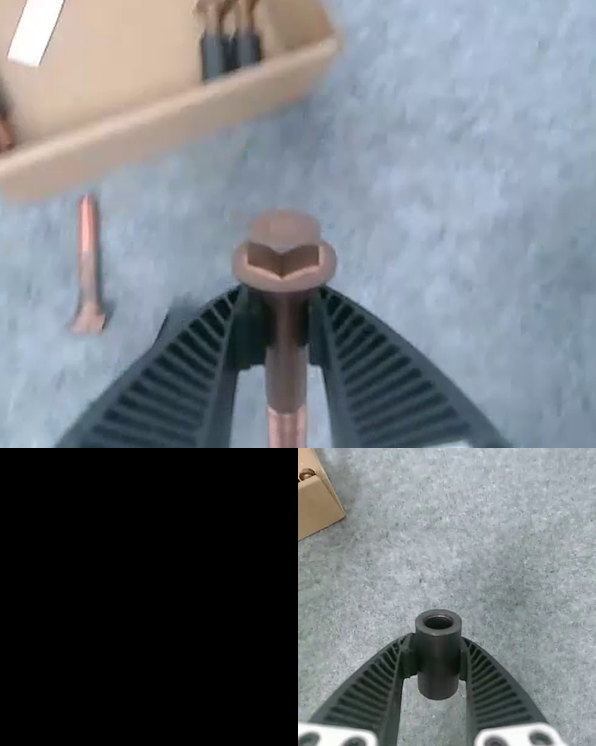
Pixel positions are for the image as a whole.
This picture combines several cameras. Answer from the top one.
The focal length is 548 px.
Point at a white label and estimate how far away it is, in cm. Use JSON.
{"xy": [38, 5], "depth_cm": 32.1}
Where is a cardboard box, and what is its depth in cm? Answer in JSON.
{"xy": [157, 120], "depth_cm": 26.3}
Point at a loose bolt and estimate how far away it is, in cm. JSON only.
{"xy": [88, 263], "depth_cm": 29.9}
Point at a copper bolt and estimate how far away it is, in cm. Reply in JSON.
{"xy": [282, 265], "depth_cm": 11.9}
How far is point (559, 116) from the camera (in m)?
0.394
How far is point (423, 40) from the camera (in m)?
0.381
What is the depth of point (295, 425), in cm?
14.9
